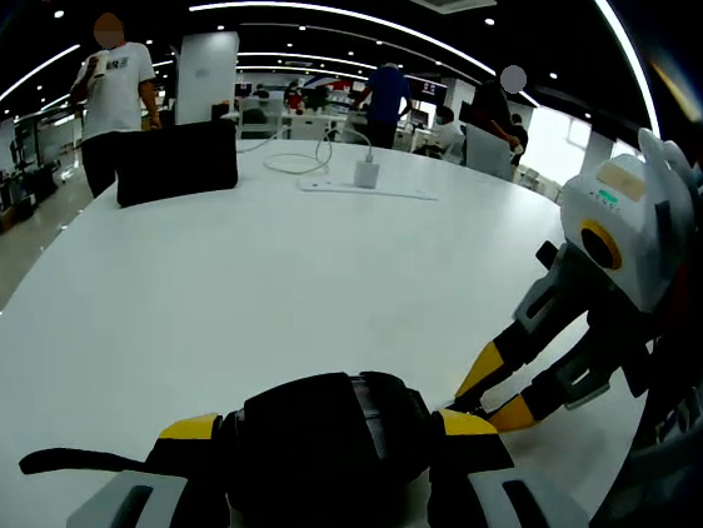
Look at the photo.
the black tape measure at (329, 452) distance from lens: 5.8 centimetres
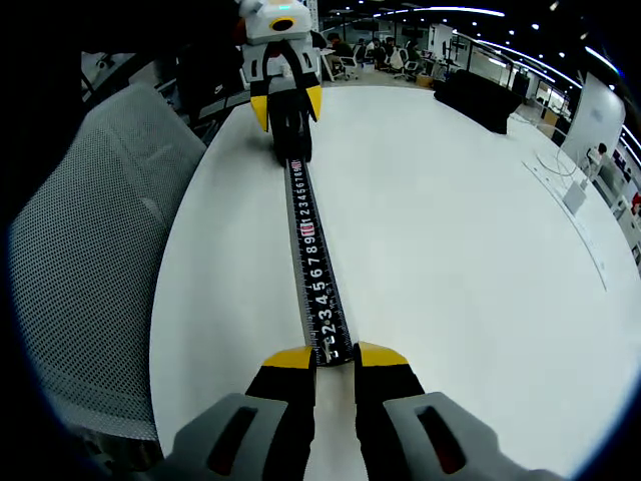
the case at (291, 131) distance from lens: 20.9 centimetres
